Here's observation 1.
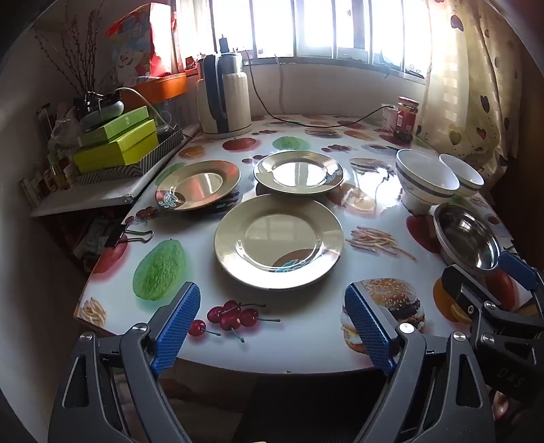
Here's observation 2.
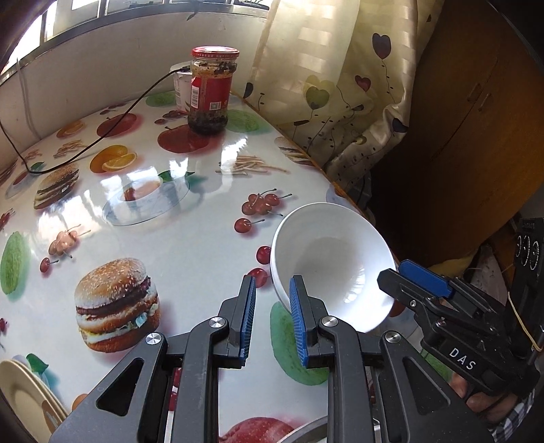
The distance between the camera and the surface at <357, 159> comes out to 449 millimeters.
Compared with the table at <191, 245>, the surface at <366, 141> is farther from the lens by 238 millimeters.
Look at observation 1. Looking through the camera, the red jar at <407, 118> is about 444 millimeters away.
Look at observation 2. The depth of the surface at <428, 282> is 146 millimeters.
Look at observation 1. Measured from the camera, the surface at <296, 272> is 206 millimeters away.
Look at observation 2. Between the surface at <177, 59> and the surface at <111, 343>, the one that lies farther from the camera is the surface at <177, 59>.
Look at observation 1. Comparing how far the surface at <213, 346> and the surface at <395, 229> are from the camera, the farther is the surface at <395, 229>.
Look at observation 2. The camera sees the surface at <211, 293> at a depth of 173 millimeters.
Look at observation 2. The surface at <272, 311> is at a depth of 177 millimeters.
